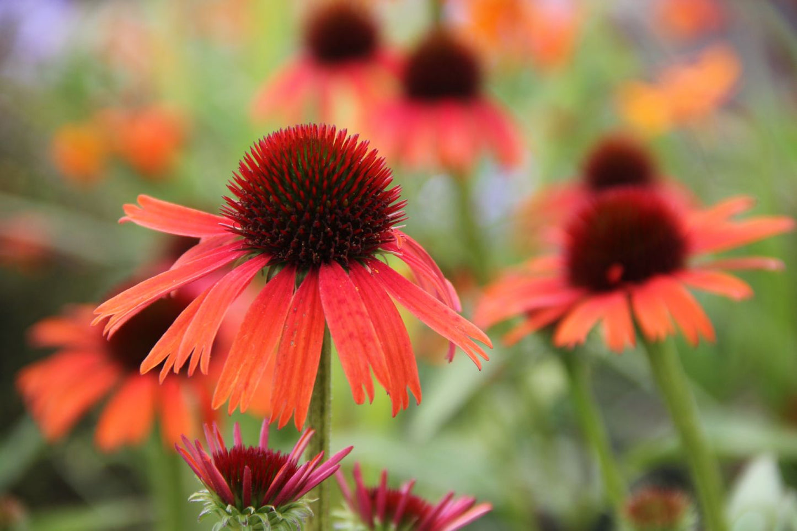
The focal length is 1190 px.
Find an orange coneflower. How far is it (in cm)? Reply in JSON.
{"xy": [309, 275], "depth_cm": 25.0}
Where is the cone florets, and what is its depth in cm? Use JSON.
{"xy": [313, 197], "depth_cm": 26.0}
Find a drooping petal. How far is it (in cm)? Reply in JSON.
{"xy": [299, 353], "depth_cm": 23.2}
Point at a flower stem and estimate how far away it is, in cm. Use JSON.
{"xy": [321, 430], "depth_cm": 23.8}
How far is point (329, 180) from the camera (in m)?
0.262
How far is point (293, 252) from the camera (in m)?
0.252
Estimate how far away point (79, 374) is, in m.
0.413
